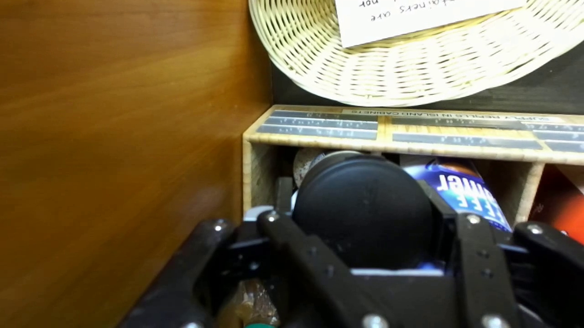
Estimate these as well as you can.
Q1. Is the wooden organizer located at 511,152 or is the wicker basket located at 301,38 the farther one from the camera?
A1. the wicker basket

